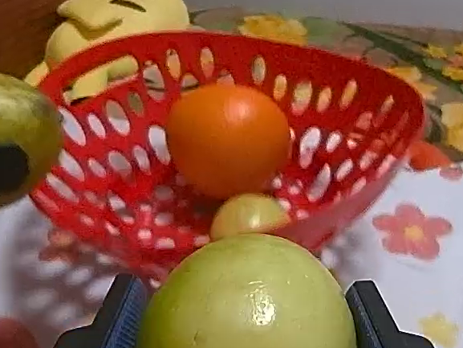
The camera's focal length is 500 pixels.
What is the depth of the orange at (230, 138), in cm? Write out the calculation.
True size ≈ 8.2 cm
Opposite edges: (169, 153), (289, 125)
Apparent size = √((289 - 169)² + (153 - 125)²) = 123 px
Distance = focal length · true size / apparent size = 500 · 8.2 / 123 = 33.3 cm
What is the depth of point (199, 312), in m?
0.092
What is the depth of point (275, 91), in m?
0.385
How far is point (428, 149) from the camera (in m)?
0.878
